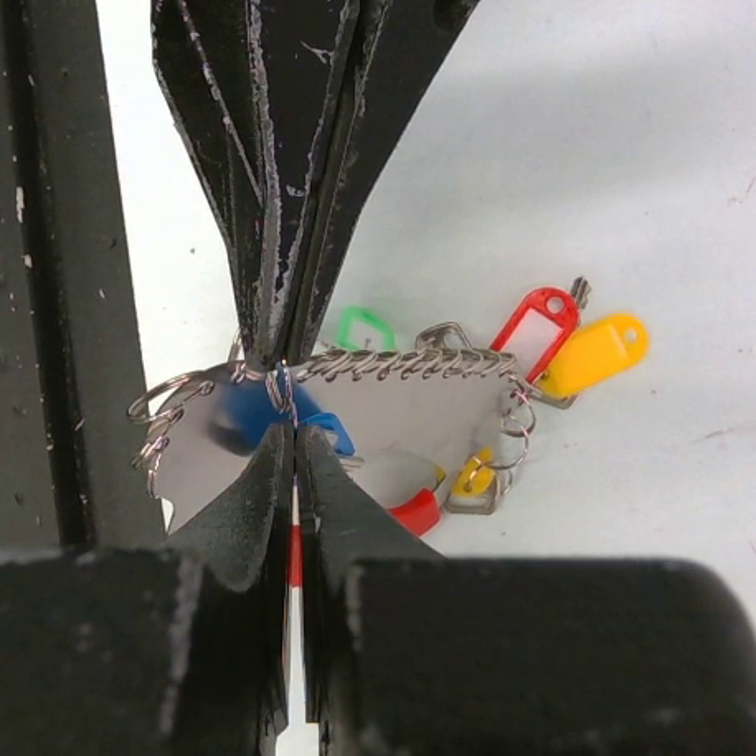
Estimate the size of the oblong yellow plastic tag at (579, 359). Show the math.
Real size: about 4.8 cm
Edge pixels: (538, 380), (644, 329)
Size in pixels = sqrt((644 - 538)^2 + (380 - 329)^2) = 118 px
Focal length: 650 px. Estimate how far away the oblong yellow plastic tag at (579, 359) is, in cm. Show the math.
Distance from the camera = focal length * real size / size in pixels = 650 * 4.8 / 118 = 26.4 cm
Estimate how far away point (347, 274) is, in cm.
26.4
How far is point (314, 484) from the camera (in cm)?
10.4
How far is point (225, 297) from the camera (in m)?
0.265
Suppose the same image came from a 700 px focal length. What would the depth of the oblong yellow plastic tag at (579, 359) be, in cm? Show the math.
Distance from the camera = focal length * real size / size in pixels = 700 * 4.8 / 118 = 28.5 cm
